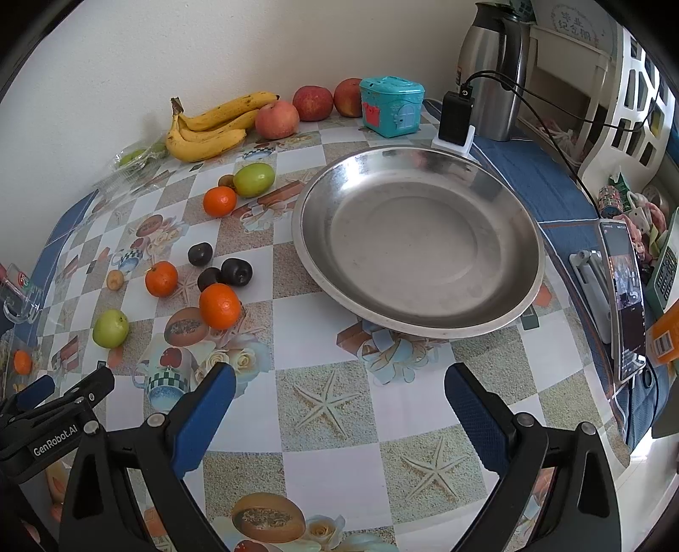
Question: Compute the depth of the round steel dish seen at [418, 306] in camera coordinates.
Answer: 0.198 metres

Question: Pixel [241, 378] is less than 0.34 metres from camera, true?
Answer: yes

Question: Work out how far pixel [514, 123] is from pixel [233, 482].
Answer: 0.622 metres

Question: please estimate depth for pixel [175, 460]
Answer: 0.051 metres

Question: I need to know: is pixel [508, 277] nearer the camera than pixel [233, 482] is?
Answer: no

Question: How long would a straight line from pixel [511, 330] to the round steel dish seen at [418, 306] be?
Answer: 0.084 metres

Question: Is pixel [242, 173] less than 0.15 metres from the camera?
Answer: no

